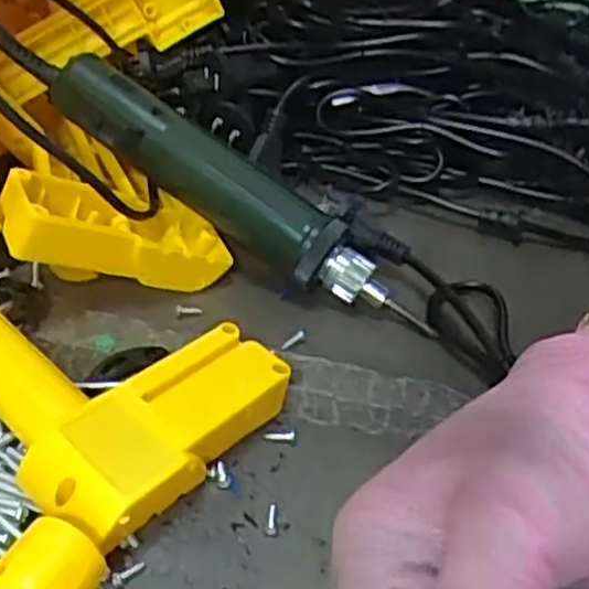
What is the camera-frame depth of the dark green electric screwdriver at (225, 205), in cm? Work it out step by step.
Edge pixels: (54, 76), (433, 331)
Real span parallel to the image plane ≈ 24.9 cm
Span in pixels = √((433 - 54)² + (331 - 76)²) = 457 px
Focal length ≈ 800 px
Distance from the camera = focal length · real span / span in pixels = 800 · 24.9 / 457 = 43.6 cm
